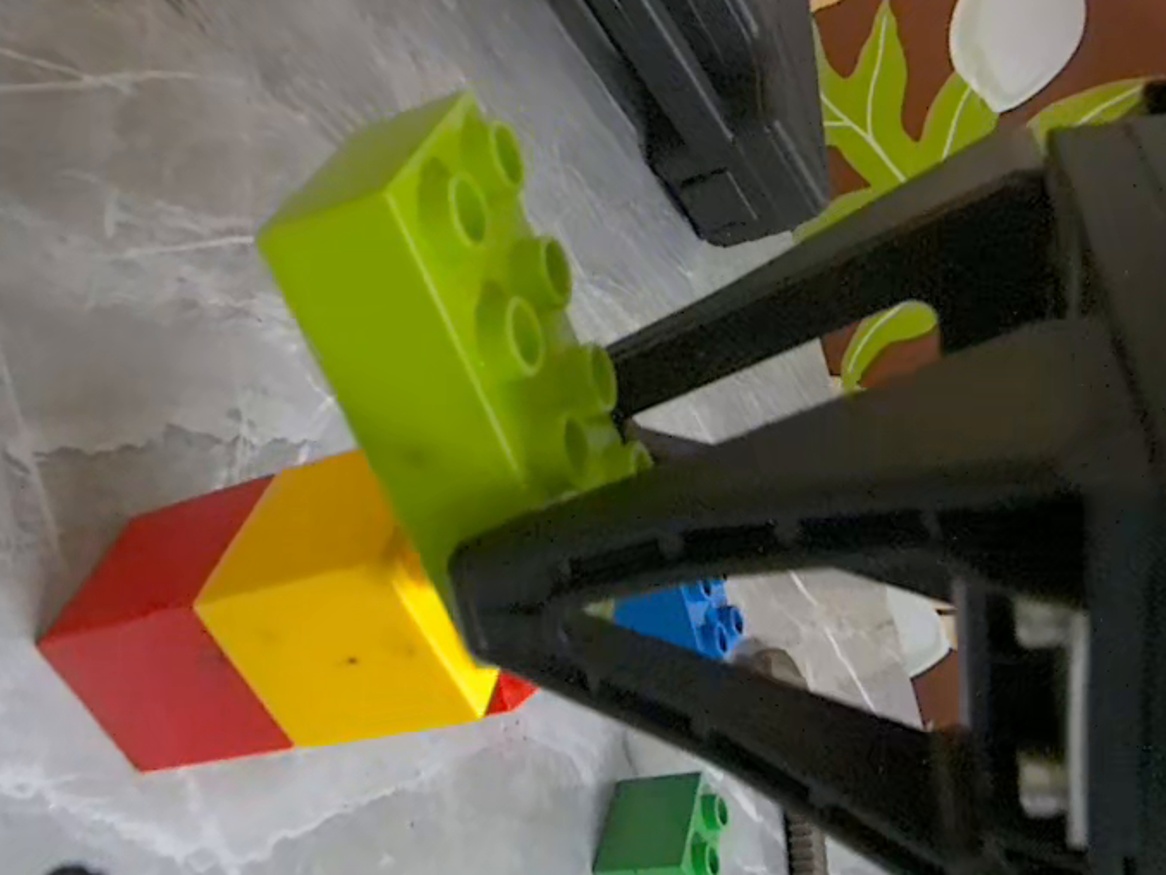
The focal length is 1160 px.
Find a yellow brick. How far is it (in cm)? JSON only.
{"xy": [317, 603], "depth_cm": 17.5}
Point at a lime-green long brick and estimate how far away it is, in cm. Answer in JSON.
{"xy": [421, 279], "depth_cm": 13.1}
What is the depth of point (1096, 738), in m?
0.106
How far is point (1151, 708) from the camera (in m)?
0.103
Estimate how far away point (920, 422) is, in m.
0.114
